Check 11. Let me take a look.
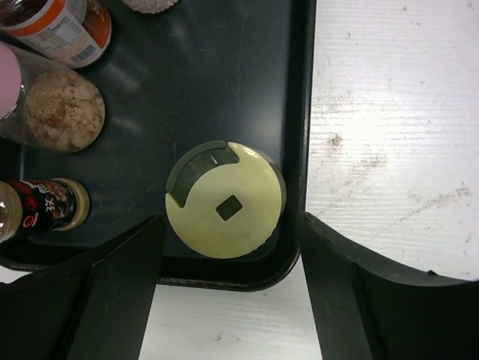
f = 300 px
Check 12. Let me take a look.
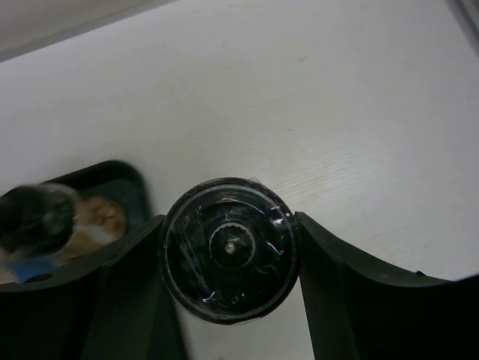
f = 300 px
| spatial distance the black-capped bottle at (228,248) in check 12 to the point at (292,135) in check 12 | 9 inches. |
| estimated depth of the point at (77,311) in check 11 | 3 inches. |
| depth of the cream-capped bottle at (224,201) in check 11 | 5 inches. |
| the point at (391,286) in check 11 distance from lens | 2 inches. |
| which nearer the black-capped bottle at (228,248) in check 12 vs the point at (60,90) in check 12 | The black-capped bottle at (228,248) in check 12. |
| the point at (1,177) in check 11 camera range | 9 inches. |
